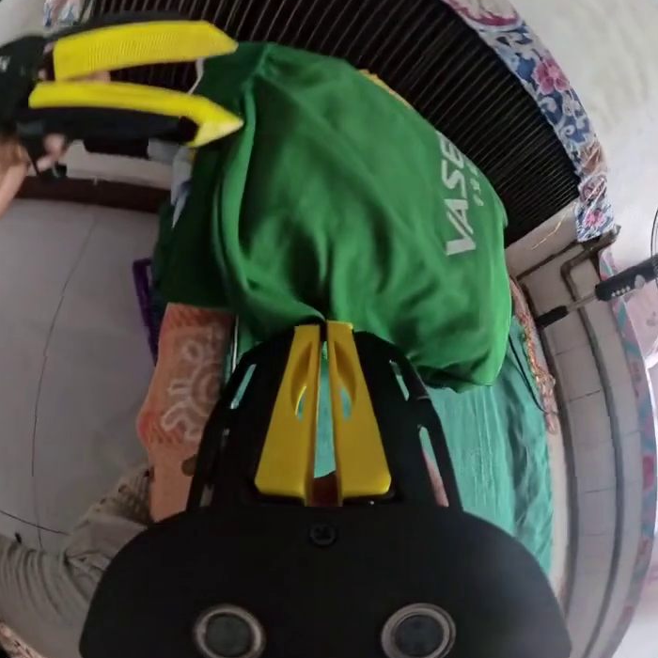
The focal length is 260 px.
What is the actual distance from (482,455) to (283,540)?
0.589m

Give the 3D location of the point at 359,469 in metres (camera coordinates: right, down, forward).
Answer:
(0.008, 0.036, 0.062)

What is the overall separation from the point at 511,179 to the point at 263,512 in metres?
0.985

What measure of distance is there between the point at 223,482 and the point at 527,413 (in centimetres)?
82.1

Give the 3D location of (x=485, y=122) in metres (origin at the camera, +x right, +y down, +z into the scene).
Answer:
(0.405, -0.537, 0.491)

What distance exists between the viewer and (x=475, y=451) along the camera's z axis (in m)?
0.461

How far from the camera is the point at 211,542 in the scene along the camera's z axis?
0.135 feet

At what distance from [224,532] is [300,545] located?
0.016 metres

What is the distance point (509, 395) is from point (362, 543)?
75.8 cm

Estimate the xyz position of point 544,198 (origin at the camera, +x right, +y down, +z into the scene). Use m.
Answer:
(0.768, -0.466, 0.689)

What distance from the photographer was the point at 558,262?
1.166 m

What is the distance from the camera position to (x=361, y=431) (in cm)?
7.2

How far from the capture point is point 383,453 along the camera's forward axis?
0.066 m

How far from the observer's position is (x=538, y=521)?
0.457m

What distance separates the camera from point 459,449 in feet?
1.444

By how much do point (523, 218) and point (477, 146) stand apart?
15.95 inches

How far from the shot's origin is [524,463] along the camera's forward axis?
52.4cm

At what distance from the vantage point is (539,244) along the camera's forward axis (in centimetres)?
104.3
